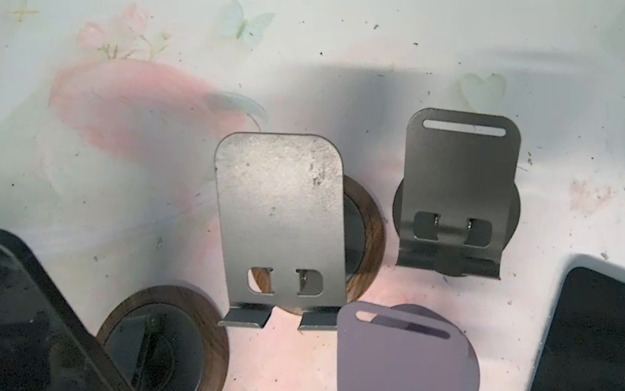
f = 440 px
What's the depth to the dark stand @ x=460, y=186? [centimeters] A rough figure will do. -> Along the camera's viewing axis, the dark stand @ x=460, y=186 is 23 cm out.
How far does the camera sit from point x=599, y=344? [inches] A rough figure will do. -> Relative to the camera, point x=599, y=344 sits at a depth of 9 in.
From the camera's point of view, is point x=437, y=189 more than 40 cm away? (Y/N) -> N
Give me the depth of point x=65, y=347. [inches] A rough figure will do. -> The camera is separated from point x=65, y=347 by 9 in.
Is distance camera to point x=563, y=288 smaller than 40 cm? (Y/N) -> Y
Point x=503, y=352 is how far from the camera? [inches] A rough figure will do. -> The distance between the lens and point x=503, y=352 is 10 in.
